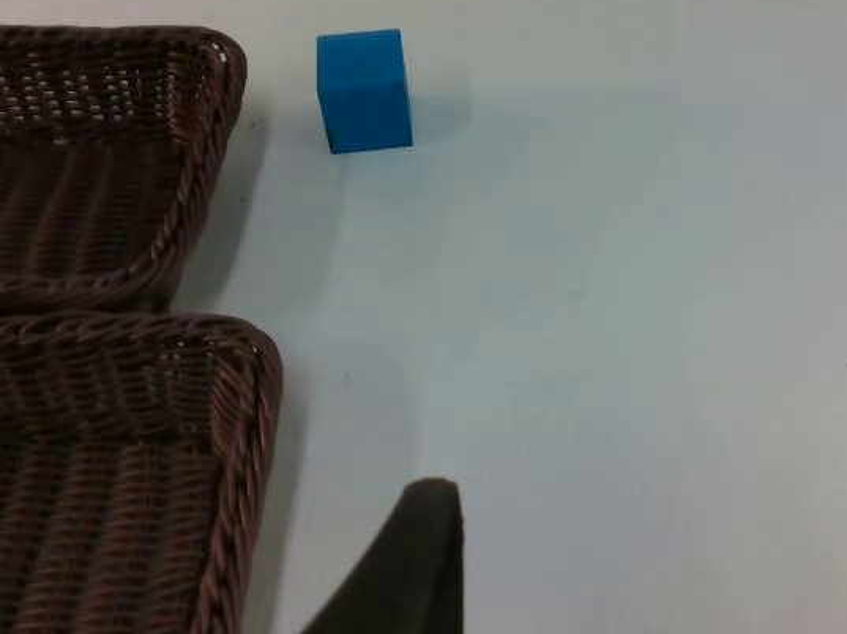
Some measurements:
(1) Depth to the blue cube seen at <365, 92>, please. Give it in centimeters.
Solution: Somewhere near 54.0 cm.
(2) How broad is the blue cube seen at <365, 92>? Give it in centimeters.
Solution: It's about 4.9 cm across.
